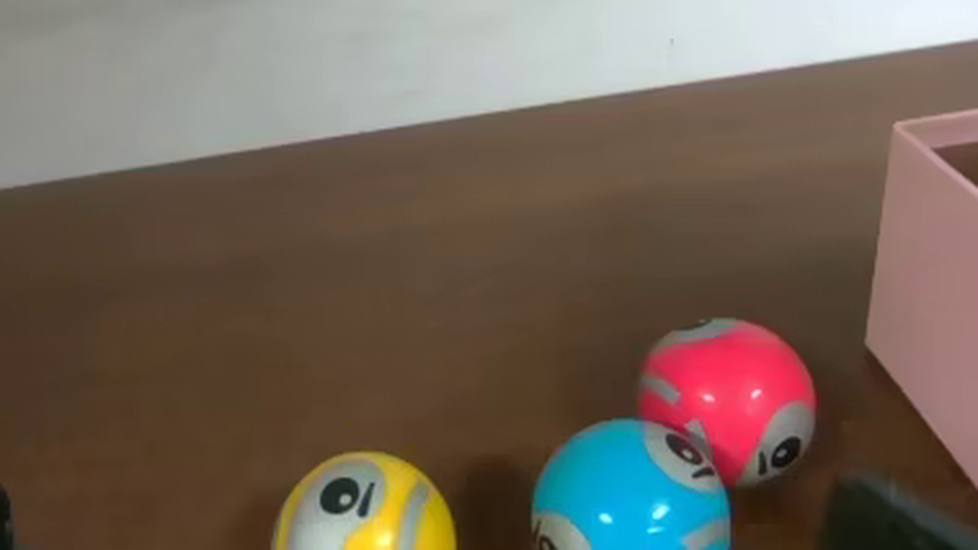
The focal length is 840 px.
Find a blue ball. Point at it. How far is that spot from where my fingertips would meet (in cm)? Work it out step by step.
Where the fingertips would meet: at (420, 523), depth ≈ 9.5 cm
Blue ball: at (628, 520), depth ≈ 23.3 cm
Ahead = object depth − fingertip depth = 23.3 − 9.5 = 13.8 cm
Right of the fingertips ≈ 5.6 cm
Down from the fingertips ≈ 4.8 cm
Straight-line distance = √(ahead² + right² + down²) = √(13.8² + 5.6² + 4.8²) = 15.6 cm
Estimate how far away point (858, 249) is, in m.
0.41
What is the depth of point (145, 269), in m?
0.51
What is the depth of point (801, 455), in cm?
28.5
